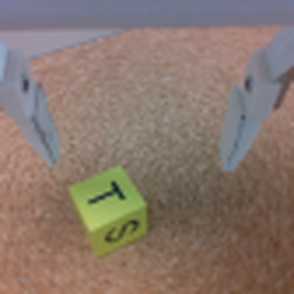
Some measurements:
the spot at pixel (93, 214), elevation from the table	1.4 inches
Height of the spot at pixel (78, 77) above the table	0.0 inches
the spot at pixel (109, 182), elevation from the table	1.4 inches
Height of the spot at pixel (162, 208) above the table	0.0 inches
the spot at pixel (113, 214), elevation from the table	1.4 inches
